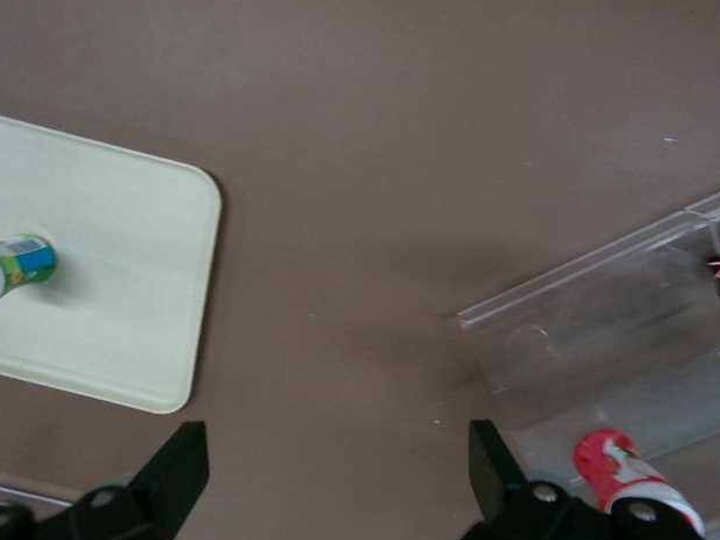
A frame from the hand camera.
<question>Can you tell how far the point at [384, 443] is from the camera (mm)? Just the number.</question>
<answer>482</answer>
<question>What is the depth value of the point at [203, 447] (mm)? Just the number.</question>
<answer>140</answer>
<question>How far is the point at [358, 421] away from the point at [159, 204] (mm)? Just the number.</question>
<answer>299</answer>
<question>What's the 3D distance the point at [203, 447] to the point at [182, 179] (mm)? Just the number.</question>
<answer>339</answer>
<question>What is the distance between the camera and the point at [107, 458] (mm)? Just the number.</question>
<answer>510</answer>
